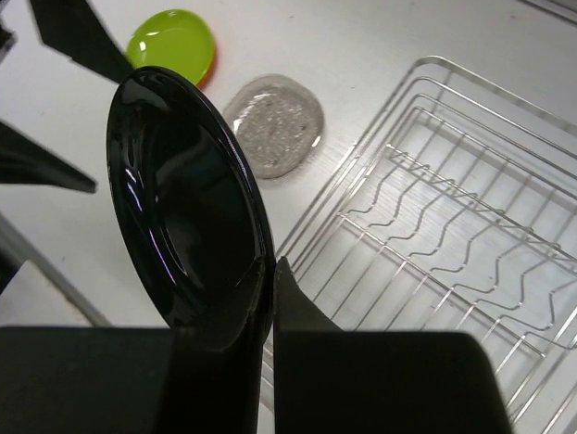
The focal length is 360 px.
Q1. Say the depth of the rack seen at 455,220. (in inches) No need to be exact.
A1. 18 inches or so.

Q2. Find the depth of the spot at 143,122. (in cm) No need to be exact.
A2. The camera is 18 centimetres from the spot at 143,122.

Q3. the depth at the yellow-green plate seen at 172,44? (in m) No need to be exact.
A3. It's 0.58 metres away.

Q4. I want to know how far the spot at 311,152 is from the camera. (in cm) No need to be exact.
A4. It's about 51 centimetres away.

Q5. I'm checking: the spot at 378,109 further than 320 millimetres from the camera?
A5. yes

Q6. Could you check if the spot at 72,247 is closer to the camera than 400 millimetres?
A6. no

